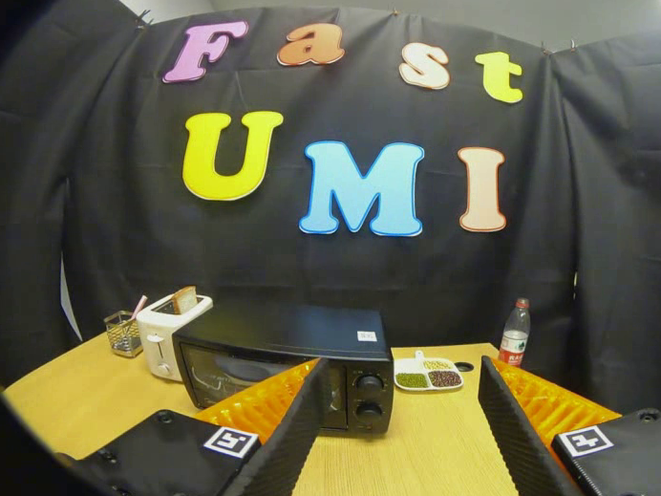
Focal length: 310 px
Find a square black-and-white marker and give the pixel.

(231, 442)

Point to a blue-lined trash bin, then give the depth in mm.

not in frame

